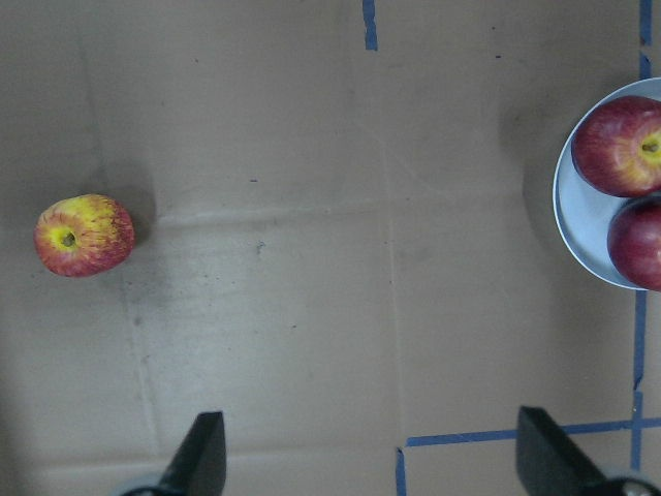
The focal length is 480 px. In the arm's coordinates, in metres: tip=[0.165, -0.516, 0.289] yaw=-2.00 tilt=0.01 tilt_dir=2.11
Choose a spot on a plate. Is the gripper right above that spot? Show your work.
Plate: at (584, 211)
Going straight down, the gripper lands at: (349, 278)
Offset right in the image ≈ 0.211 m
Offset up in the image ≈ 0.058 m
Image right, in the arm's axes = (cos(yaw), sin(yaw)) = (cos(-2.00), sin(-2.00)) = (-0.416, -0.909)
Image up, in the arm's axes = (-sin(yaw), cos(yaw)) = (0.909, -0.416)
Move = offset right · image right + offset up · image up = 0.211 · (-0.416, -0.909) + 0.058 · (0.909, -0.416) = (-0.035, -0.216) m
Target = tip + move = (0.165, -0.516) + (-0.035, -0.216) = (0.130, -0.732) m
Length of the move = √((-0.035)² + (-0.216)²) = 0.219 m
Lined up (within 0.02 m)? 0.219 ≥ 0.02, so no
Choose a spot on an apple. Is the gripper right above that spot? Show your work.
Apple: at (84, 233)
Going straight down, the gripper lands at: (349, 278)
Offset right in the image ≈ -0.205 m
Offset up in the image ≈ 0.052 m
Image right, in the arm's axes = (cos(yaw), sin(yaw)) = (cos(-2.00), sin(-2.00)) = (-0.416, -0.909)
Image up, in the arm's axes = (-sin(yaw), cos(yaw)) = (0.909, -0.416)
Move = offset right · image right + offset up · image up = -0.205 · (-0.416, -0.909) + 0.052 · (0.909, -0.416) = (0.133, 0.165) m
Target = tip + move = (0.165, -0.516) + (0.133, 0.165) = (0.298, -0.351) m
Length of the move = √(0.133² + 0.165²) = 0.212 m
Lined up (within 0.02 m)? 0.212 ≥ 0.02, so no
